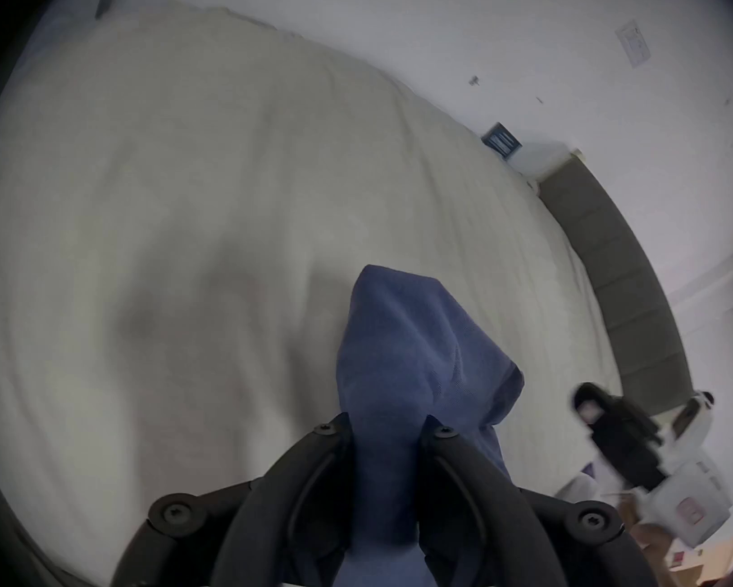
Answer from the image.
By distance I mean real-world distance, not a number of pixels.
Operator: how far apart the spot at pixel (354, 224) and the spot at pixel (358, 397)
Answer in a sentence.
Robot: In the real scene, the spot at pixel (354, 224) and the spot at pixel (358, 397) are separated by 17.2 centimetres, point to point.
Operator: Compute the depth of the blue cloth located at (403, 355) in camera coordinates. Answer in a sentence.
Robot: The blue cloth located at (403, 355) sits 11.9 centimetres from the camera.
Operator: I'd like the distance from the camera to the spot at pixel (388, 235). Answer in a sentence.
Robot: In this image, the depth of the spot at pixel (388, 235) is roughly 25.6 centimetres.
